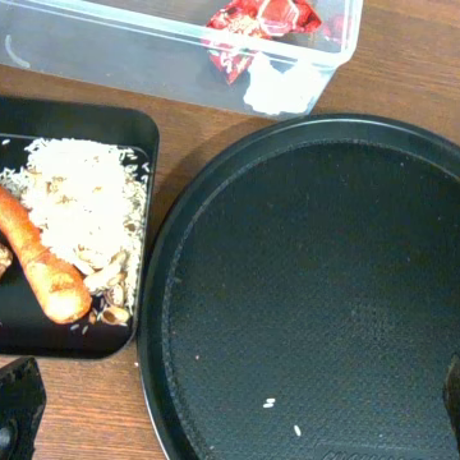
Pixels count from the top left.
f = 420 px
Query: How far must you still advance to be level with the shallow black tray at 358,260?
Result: ~8.9 inches
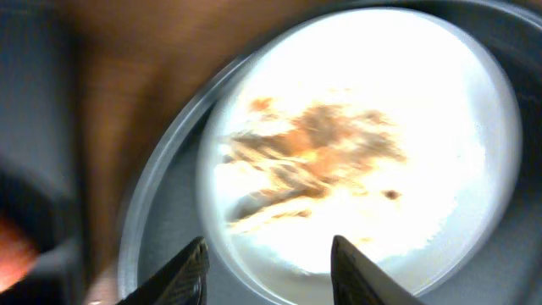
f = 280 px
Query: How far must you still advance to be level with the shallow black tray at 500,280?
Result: ~3.3 inches
